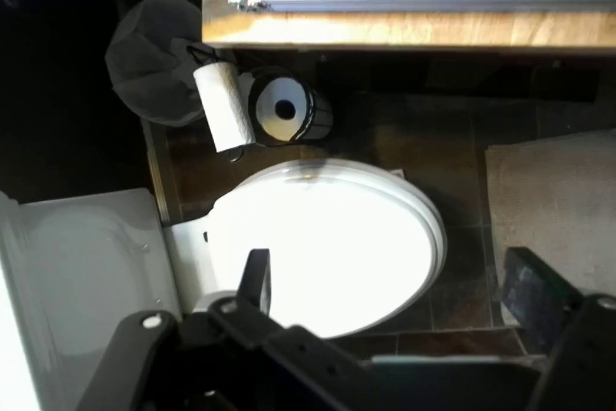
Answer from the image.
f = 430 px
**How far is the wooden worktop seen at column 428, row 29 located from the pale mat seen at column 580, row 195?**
83.2 centimeters

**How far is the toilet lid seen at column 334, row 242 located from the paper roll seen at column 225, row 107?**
34.2 centimeters

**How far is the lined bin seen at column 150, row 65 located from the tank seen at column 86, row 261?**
58.0 centimeters

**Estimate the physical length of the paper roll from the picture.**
11.8 centimeters

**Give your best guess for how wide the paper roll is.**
5.7 centimeters

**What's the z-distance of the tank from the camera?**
71.3 centimeters

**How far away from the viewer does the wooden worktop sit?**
43.1 centimeters

